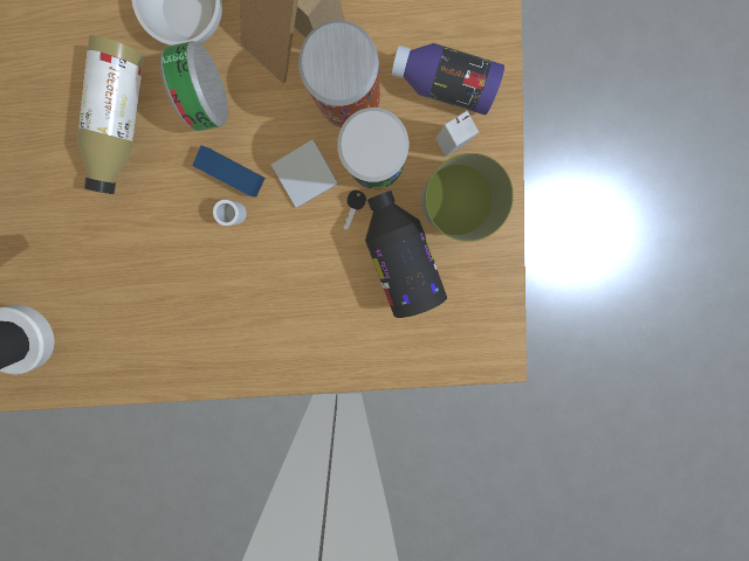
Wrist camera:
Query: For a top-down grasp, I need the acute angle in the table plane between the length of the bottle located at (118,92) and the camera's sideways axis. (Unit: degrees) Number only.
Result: 77
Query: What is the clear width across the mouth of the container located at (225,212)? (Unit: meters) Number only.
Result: 0.02
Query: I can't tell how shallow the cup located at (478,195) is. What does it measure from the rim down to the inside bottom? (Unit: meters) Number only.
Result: 0.07
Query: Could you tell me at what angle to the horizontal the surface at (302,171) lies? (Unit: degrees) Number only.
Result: 0
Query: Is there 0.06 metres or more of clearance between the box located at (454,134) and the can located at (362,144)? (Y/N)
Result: N
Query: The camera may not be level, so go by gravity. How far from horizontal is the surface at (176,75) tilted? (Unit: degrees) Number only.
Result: 1
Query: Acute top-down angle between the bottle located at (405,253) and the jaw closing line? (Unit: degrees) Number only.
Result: 70
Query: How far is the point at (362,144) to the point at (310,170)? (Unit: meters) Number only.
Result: 0.13
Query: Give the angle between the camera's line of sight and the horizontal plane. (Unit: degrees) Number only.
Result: 81
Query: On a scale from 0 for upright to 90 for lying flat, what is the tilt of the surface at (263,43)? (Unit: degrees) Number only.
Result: 29
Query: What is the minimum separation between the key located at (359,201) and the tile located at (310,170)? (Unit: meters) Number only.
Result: 0.02
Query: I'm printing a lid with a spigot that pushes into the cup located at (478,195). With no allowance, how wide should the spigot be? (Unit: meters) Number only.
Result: 0.09
